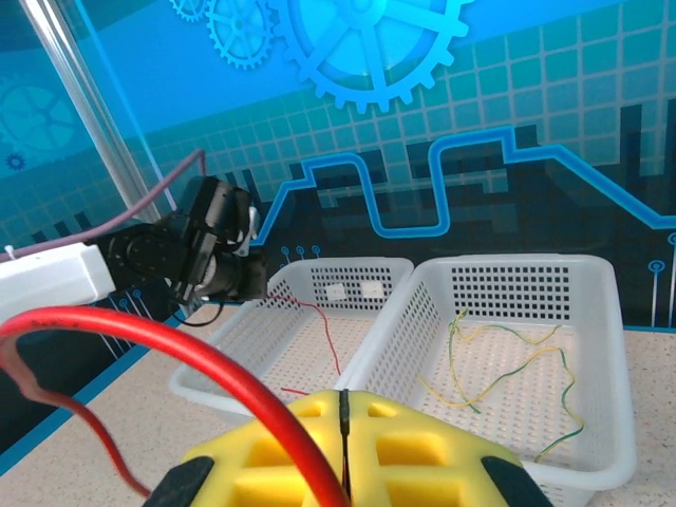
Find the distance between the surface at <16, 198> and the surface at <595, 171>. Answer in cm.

Estimated: 92.7 cm.

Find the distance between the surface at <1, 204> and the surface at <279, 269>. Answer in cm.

Estimated: 50.1 cm.

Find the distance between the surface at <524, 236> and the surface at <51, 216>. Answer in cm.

Estimated: 84.0 cm.

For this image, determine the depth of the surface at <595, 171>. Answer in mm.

Roughly 510 mm from the viewpoint.

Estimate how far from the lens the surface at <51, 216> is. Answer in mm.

It's about 782 mm away.

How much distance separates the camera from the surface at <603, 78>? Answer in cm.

Somewhere near 46.1 cm.

